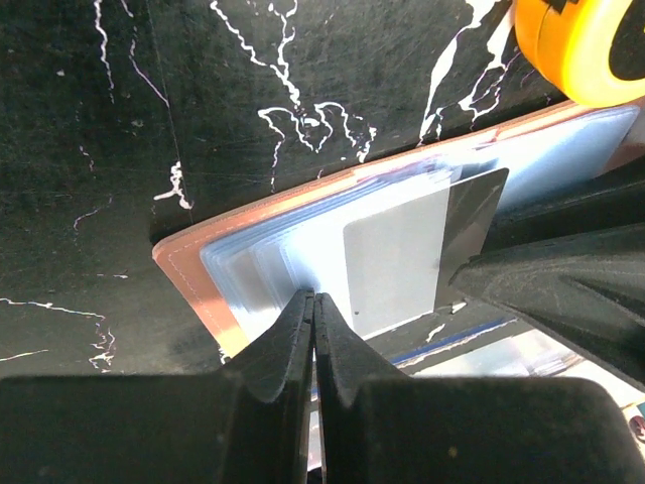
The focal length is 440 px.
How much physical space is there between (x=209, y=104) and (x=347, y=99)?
31 mm

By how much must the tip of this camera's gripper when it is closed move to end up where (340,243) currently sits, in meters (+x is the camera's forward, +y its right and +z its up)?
(-0.009, 0.010, 0.019)

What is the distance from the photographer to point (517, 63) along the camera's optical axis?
11.1cm

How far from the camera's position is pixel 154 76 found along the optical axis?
0.078 metres

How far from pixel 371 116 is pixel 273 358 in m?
0.062

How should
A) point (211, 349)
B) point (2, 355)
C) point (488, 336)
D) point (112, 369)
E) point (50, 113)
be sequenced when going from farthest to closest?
point (488, 336) → point (211, 349) → point (112, 369) → point (2, 355) → point (50, 113)

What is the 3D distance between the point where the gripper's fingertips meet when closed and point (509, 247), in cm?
7.7

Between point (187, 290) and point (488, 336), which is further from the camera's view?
point (488, 336)

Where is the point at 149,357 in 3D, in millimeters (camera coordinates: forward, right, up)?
(167, -67, -45)

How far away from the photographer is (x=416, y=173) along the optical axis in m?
0.128

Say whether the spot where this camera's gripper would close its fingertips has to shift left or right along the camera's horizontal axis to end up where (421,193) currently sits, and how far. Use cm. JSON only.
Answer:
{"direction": "right", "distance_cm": 3.4}

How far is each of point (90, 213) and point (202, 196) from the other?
25 millimetres

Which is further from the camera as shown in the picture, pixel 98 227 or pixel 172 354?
pixel 172 354

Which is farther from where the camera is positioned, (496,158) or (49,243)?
(496,158)

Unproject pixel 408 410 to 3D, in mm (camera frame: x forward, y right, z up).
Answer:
(31, 6, -12)

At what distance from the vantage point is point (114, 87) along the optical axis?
0.077 meters

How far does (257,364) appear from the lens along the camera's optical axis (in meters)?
0.082

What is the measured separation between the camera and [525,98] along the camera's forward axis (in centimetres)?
12.5

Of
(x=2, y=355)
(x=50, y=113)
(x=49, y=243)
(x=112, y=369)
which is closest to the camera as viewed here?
(x=50, y=113)

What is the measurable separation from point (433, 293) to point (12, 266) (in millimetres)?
147

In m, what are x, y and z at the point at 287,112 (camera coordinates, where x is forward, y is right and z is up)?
(0.096, -0.008, 0.028)

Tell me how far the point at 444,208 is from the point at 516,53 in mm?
50

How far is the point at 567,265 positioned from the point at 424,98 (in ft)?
0.245

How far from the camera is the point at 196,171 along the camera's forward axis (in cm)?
10.0

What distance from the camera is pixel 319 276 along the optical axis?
5.95 inches

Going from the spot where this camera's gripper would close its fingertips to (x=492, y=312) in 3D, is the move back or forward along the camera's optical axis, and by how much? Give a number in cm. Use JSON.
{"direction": "forward", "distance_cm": 16.8}

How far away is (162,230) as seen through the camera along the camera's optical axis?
0.111 m
